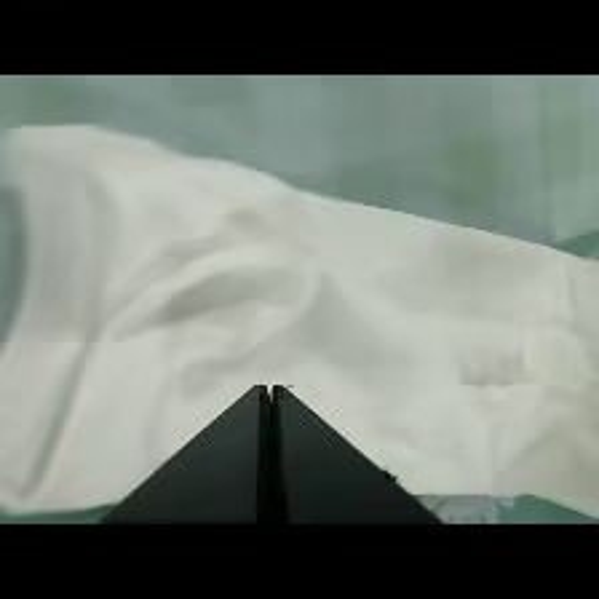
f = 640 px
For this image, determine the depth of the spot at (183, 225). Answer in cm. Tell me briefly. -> Along the camera's viewing axis, the spot at (183, 225) is 30.7 cm out.
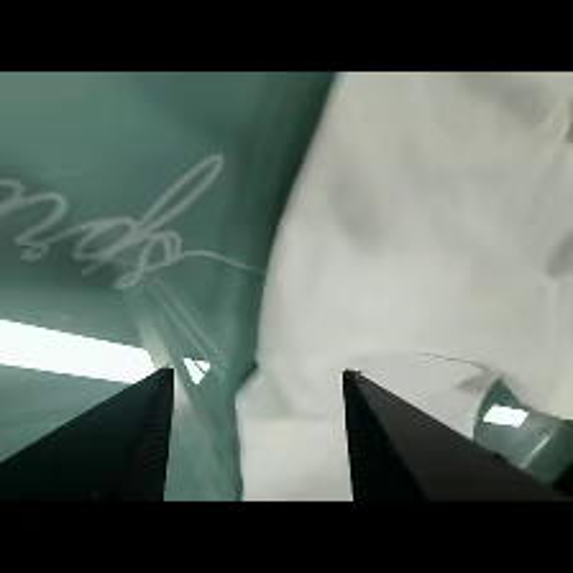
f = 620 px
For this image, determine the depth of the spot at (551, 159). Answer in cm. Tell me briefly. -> Along the camera's viewing axis, the spot at (551, 159) is 28.0 cm out.
